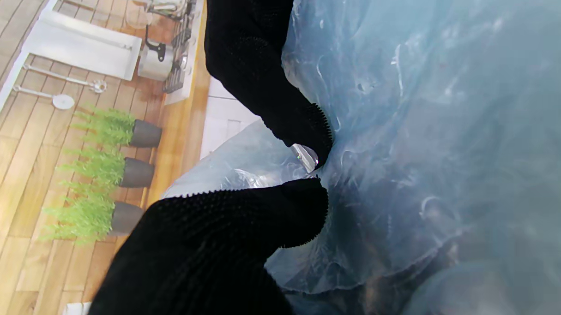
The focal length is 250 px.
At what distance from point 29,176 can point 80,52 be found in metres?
0.253

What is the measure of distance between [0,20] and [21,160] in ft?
0.888

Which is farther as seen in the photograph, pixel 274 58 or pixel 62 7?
pixel 62 7

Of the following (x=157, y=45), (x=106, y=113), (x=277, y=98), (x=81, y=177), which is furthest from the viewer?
(x=157, y=45)

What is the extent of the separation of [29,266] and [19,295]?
0.038 meters

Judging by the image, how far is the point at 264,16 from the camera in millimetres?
110

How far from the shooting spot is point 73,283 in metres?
0.349

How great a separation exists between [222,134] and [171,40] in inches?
9.49

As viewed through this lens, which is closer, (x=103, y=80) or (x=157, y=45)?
(x=103, y=80)

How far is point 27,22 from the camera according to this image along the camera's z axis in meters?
0.446

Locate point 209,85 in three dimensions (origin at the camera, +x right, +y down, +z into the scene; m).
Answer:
(-0.161, -0.163, 0.568)

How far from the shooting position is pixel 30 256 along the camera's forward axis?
33.7 cm

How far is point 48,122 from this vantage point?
407mm

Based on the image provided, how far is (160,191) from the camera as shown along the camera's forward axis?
461 millimetres

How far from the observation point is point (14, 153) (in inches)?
14.59

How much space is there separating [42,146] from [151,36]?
1.015ft

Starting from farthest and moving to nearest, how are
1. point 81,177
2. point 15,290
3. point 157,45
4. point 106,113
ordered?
1. point 157,45
2. point 106,113
3. point 81,177
4. point 15,290

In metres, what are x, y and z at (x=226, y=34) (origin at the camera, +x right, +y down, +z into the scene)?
(-0.023, -0.052, 0.107)

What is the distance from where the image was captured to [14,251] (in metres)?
0.331

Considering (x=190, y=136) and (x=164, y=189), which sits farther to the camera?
(x=190, y=136)

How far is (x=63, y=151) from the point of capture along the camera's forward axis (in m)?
0.404

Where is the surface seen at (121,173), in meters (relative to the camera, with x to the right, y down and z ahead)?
(-0.285, 0.028, 0.438)

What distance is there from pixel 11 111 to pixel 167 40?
12.22 inches
